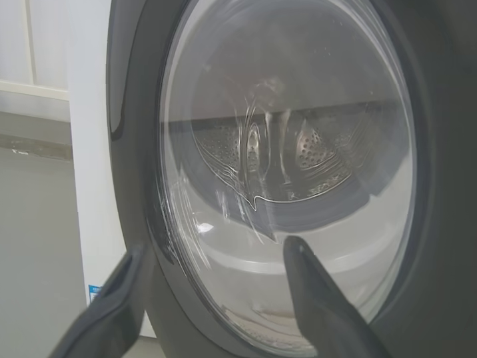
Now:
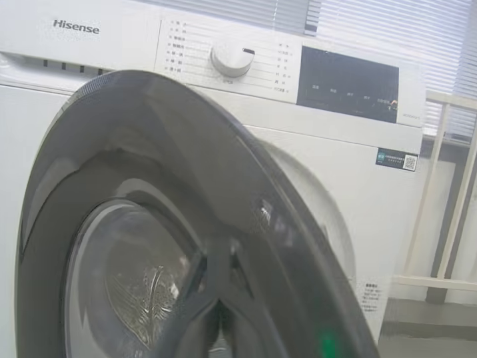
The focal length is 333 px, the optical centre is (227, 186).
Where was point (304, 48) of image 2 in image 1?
out of view
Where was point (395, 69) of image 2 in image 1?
out of view
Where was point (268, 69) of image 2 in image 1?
out of view
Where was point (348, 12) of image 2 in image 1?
out of view
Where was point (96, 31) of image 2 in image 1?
out of view
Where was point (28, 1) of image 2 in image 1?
out of view
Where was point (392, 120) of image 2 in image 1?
out of view
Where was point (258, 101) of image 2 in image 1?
out of view
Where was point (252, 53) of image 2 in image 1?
out of view
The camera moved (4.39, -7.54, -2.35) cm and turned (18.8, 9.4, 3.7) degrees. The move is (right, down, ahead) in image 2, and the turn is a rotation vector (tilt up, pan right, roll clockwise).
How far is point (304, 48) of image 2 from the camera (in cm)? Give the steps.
Same point in image 1: out of view, so can't triangulate
Depth: about 44.5 cm
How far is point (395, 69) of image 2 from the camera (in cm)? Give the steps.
Same point in image 1: out of view, so can't triangulate
Depth: about 46.9 cm
